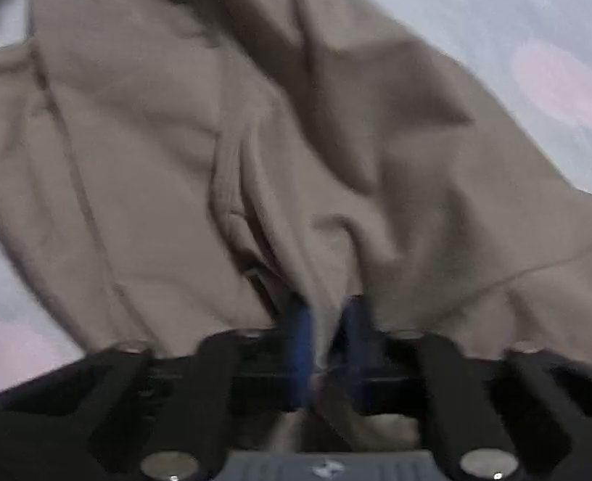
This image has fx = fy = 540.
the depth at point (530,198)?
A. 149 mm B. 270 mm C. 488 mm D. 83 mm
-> A
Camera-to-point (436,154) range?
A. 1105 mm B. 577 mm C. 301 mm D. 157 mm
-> D
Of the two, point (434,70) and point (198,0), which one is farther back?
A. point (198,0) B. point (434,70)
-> A
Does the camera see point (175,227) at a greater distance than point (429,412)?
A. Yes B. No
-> A
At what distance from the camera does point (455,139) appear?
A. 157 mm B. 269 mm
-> A
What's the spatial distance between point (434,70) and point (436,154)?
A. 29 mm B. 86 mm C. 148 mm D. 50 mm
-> A
